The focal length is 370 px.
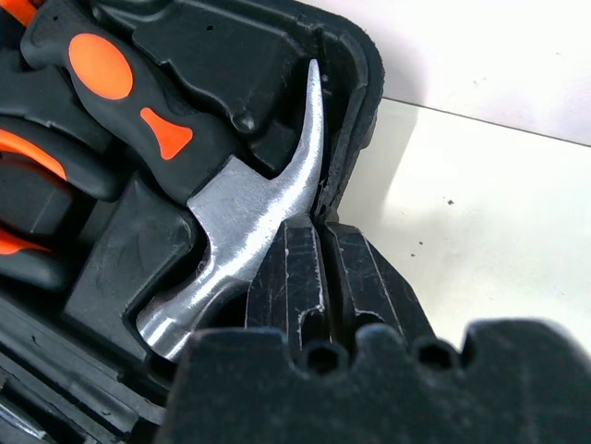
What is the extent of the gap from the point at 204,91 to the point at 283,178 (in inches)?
1.68

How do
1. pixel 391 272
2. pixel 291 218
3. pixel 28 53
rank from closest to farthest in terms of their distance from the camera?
pixel 391 272, pixel 291 218, pixel 28 53

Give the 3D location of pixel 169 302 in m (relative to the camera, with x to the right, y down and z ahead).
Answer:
(-0.040, 0.027, 0.118)

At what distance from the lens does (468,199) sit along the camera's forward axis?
0.463 ft

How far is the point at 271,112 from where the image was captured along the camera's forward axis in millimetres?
125

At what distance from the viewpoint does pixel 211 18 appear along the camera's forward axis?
13.2 centimetres

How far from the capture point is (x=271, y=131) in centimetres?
12.5

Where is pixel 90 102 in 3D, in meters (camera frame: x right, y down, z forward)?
(-0.072, -0.041, 0.129)

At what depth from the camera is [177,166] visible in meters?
0.120

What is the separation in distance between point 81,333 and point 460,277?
13.5 cm

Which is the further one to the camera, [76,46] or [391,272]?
[76,46]

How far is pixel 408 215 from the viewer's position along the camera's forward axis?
0.142m

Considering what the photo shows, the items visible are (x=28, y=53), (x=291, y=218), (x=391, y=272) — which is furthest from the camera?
(x=28, y=53)

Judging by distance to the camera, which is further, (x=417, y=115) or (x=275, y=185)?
(x=417, y=115)

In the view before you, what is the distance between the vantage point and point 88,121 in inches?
5.35

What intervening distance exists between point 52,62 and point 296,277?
133 mm

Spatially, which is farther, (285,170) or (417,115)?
(417,115)

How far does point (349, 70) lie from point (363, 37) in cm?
1.2

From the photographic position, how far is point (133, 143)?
0.126 metres

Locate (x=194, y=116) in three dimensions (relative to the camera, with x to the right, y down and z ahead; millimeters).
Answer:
(-34, -35, 124)

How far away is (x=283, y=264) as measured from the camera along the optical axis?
80mm

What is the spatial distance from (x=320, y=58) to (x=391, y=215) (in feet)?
0.208

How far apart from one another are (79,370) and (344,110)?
0.413 ft
